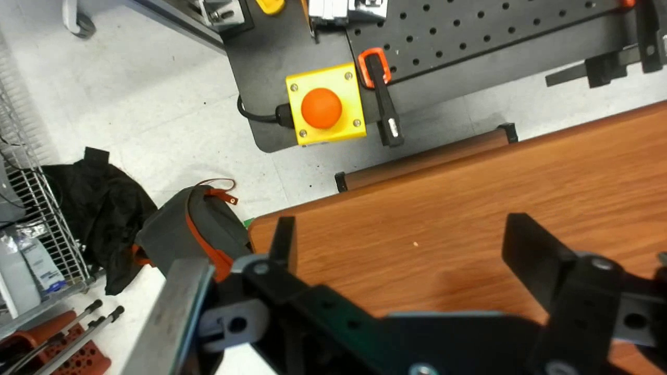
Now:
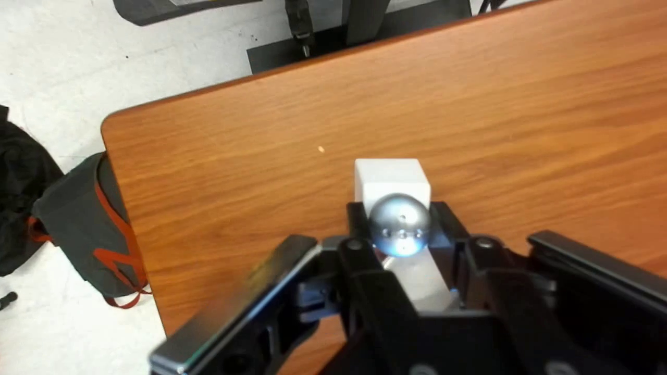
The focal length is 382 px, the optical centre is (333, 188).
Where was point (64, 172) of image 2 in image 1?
[158, 205]
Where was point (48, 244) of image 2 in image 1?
[147, 266]
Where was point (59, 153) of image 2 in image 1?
[152, 188]
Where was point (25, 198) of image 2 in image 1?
[129, 230]
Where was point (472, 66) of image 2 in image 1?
[537, 179]
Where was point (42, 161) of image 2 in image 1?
[138, 196]
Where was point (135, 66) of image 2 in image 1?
[212, 110]
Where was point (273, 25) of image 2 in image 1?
hidden
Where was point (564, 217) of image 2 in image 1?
hidden
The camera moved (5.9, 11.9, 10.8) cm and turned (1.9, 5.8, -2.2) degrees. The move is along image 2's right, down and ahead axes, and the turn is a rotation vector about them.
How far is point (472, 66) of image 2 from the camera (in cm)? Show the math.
Same point in image 1: (537, 179)
Lens distortion: small
Corrected for the turn = (537, 179) rotated by (-1.9, -5.8, 2.2) degrees = (490, 199)
Disparity in y = 199 − 66 = 133 px
Pixels from centre = 199 − 188 = 11 px
Depth = (focal length × move down − pixels from centre × move ahead) / disparity = (382 × 11.9 − 11 × 10.8) / 133 = (4545.8 − 118.8) / 133 = 4427 / 133 = 33.3 cm
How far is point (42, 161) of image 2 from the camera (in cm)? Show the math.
Same point in image 1: (138, 196)
Lens distortion: small
Corrected for the turn = (138, 196) rotated by (-1.9, -5.8, 2.2) degrees = (86, 201)
Disparity in x = 86 − 42 = 44 px
Pixels from centre = 86 − 333 = -247 px
Depth = (focal length × move right − pixels from centre × move ahead) / disparity = (382 × 5.9 − (-247) × 10.8) / 44 = (2253.8 − (-2667.6)) / 44 = 4921.4 / 44 = 111.8 cm
